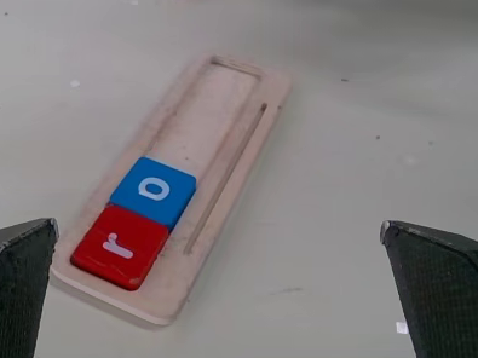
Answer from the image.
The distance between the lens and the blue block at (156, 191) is 21.2 cm.
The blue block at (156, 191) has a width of 3.0 cm.
